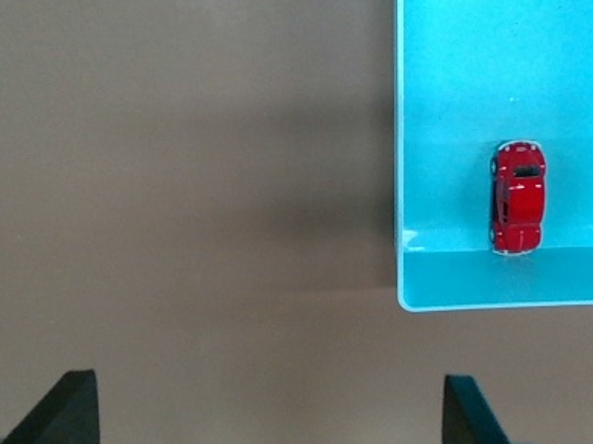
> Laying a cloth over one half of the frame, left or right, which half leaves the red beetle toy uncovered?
left
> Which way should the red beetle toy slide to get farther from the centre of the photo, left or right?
right
